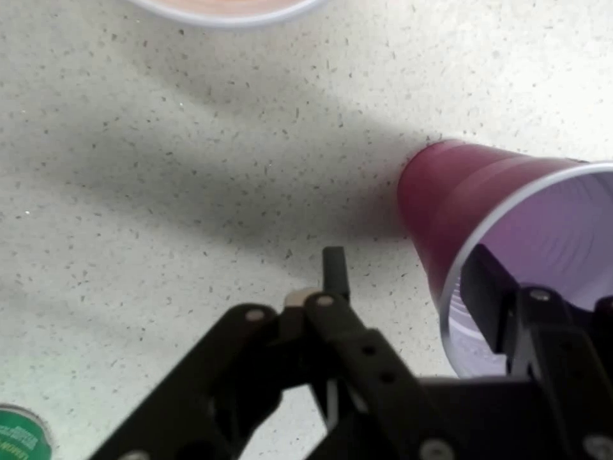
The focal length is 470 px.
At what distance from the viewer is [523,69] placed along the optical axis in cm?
24.1

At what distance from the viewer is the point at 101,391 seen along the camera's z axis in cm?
28.6

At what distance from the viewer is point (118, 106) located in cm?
22.8

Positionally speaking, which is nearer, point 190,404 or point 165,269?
point 190,404

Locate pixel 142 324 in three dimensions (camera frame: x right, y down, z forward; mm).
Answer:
(-94, 54, 272)

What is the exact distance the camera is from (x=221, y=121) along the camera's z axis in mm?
235

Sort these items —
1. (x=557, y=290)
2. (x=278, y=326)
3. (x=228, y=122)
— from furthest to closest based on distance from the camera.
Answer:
(x=228, y=122)
(x=557, y=290)
(x=278, y=326)

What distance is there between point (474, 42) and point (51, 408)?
0.32 m

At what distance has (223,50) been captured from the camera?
22.3 cm

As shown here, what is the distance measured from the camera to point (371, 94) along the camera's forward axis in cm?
23.8

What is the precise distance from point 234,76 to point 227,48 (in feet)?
0.04

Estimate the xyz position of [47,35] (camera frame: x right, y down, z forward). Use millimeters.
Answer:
(-116, -87, 214)

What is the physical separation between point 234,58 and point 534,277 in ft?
0.59

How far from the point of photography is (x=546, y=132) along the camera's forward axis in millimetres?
255

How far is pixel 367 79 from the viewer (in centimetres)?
23.5

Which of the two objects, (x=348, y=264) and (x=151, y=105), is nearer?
(x=151, y=105)

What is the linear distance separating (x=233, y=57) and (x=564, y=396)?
19.9 cm

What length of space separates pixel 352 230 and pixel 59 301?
16.7cm

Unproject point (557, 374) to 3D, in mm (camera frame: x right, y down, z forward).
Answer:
(48, 28, 88)

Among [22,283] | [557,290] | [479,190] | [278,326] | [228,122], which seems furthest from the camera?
[22,283]

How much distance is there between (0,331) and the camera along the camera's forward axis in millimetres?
266

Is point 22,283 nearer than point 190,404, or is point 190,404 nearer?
point 190,404

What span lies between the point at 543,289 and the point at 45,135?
8.87 inches
